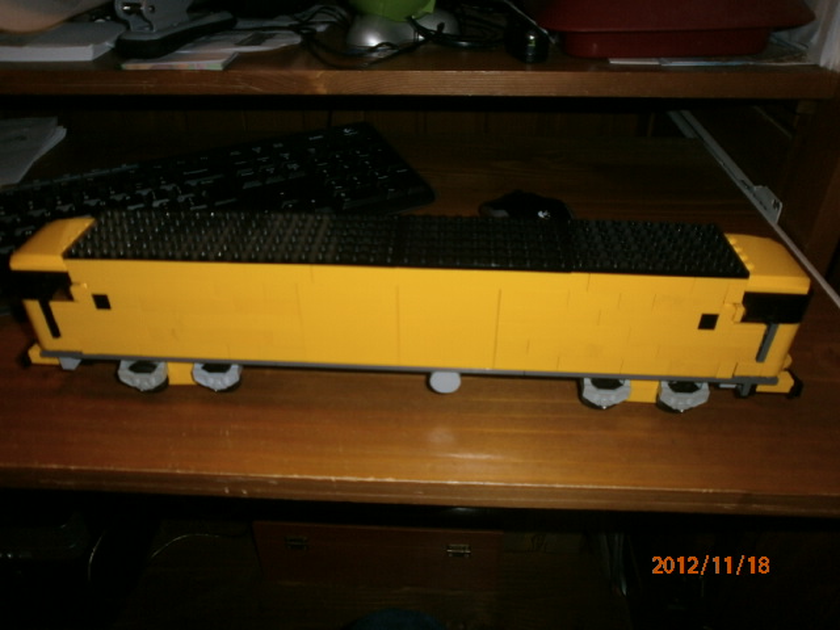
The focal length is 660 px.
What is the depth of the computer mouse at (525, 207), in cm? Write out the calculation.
Endpoints: (479, 207), (570, 212)
Actual span ≈ 6.7 cm
Span in the image = sqrt((570 - 479)^2 + (212 - 207)^2) = 91 px
Depth = focal length * actual span / span in the image = 660 * 6.7 / 91 = 48.6 cm
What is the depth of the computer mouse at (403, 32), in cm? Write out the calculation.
Endpoints: (347, 33), (459, 25)
Actual span ≈ 8.6 cm
Span in the image = sqrt((459 - 347)^2 + (33 - 25)^2) = 112 px
Depth = focal length * actual span / span in the image = 660 * 8.6 / 112 = 50.7 cm
